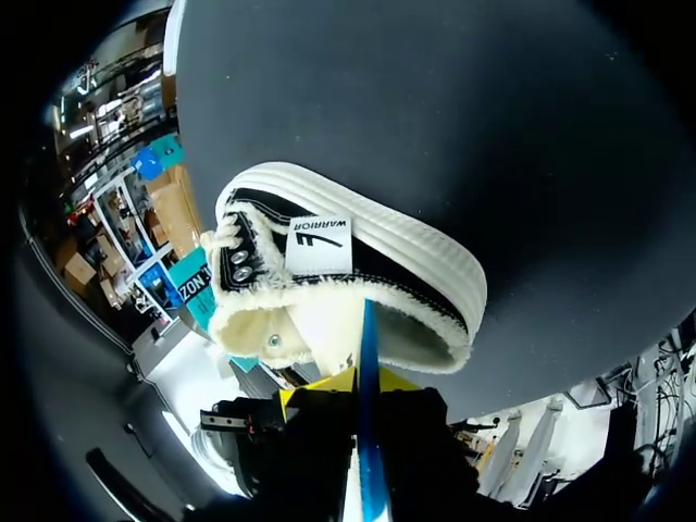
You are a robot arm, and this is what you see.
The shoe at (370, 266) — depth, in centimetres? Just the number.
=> 11.1
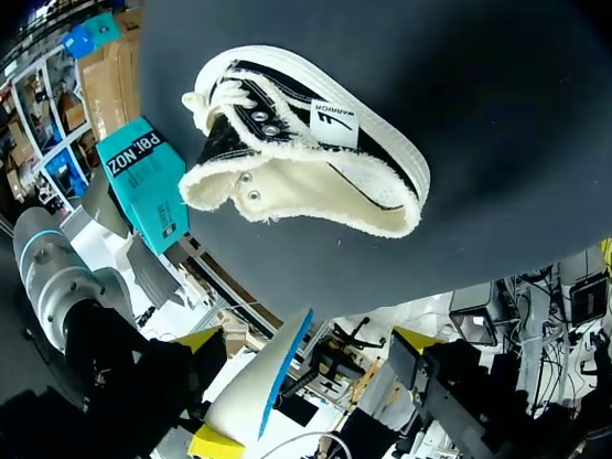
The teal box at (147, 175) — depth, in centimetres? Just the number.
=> 38.0
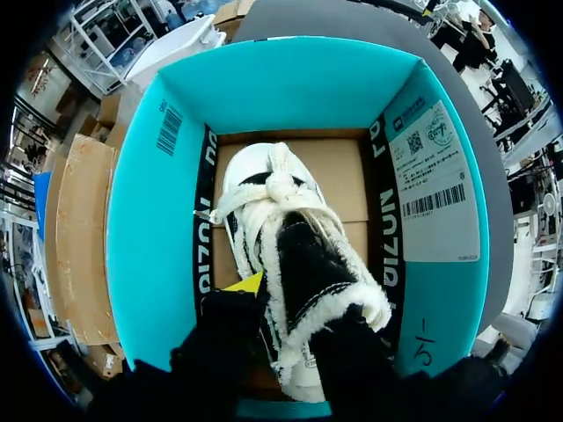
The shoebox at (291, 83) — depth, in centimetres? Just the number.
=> 13.2
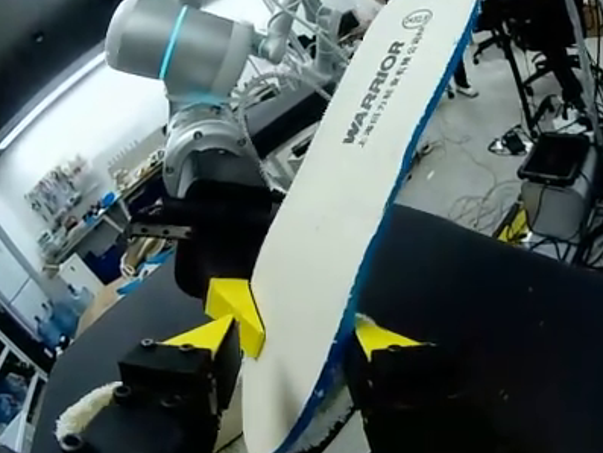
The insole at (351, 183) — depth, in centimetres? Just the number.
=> 11.3
